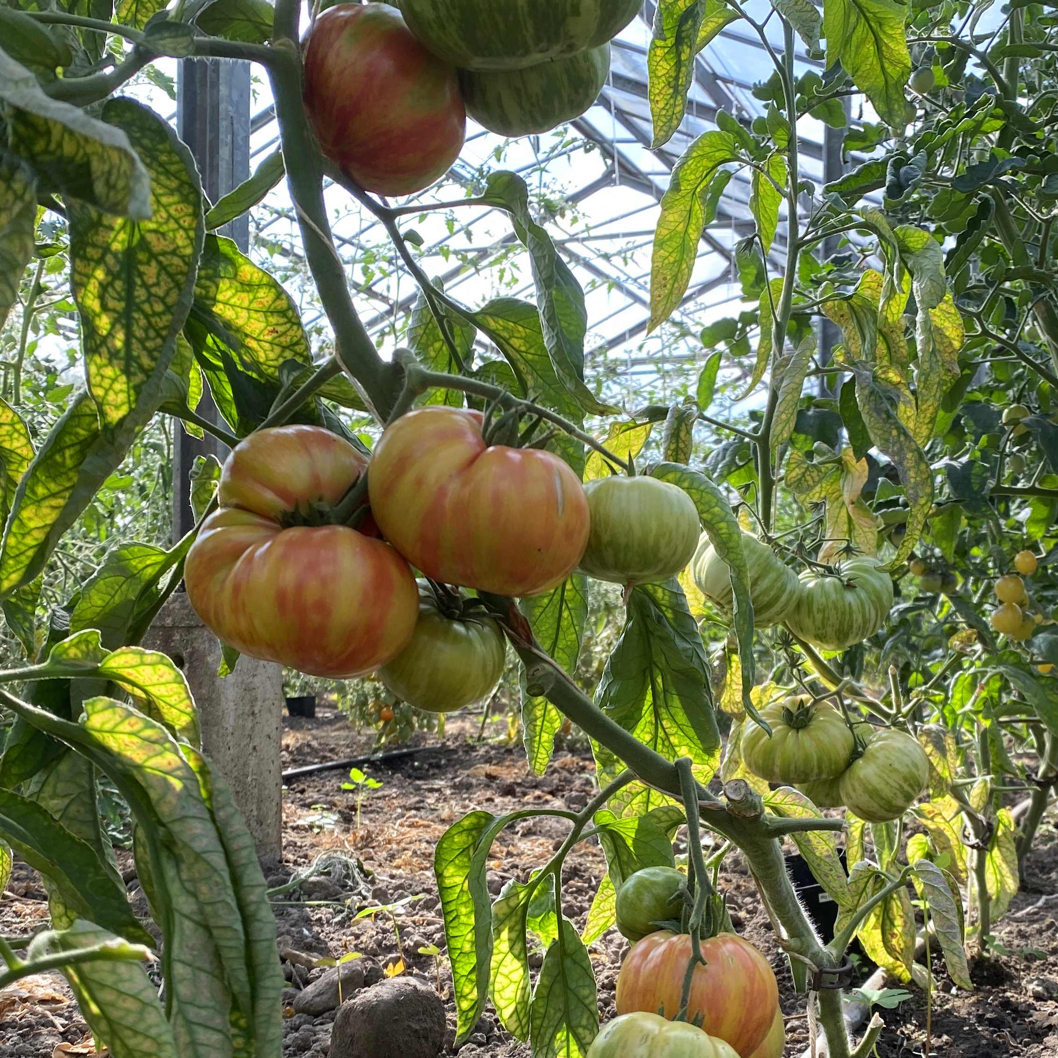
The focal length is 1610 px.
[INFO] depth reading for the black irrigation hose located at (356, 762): 105.5 inches
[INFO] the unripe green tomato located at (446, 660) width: 2.5 inches
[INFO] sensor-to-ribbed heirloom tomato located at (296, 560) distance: 27.7 inches
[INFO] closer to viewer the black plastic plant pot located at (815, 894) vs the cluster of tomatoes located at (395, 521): the cluster of tomatoes
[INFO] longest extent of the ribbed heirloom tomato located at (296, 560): 4.5 inches
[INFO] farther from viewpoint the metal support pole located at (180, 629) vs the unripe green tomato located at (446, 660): the metal support pole
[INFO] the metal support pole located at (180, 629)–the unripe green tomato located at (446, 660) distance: 34.1 inches
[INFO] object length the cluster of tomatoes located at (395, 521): 9.0 inches
